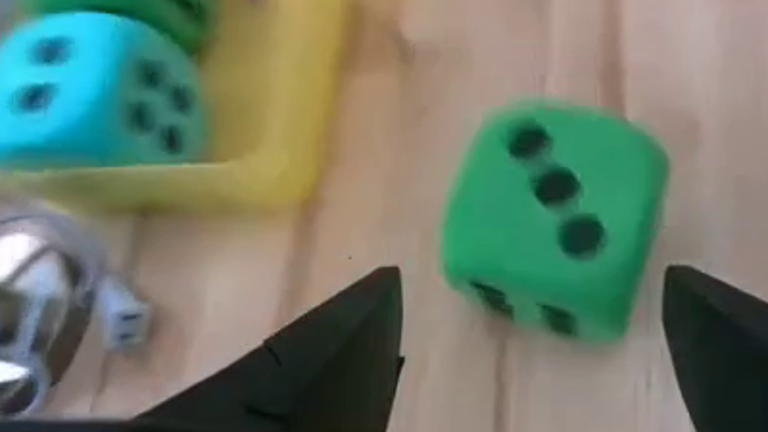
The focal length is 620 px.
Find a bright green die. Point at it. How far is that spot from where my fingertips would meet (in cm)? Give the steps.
Where the fingertips would meet: at (537, 289), depth ≈ 11.0 cm
Bright green die: at (561, 181), depth ≈ 23.3 cm
Ahead = object depth − fingertip depth = 23.3 − 11.0 = 12.3 cm
Right of the fingertips ≈ 2.0 cm
Down from the fingertips ≈ -1.9 cm
Distance = √(ahead² + right² + down²) = √(12.3² + 2.0² + (-1.9)²) = 12.6 cm
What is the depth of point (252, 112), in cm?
36.9
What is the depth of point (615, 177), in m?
0.226
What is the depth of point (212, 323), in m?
0.318
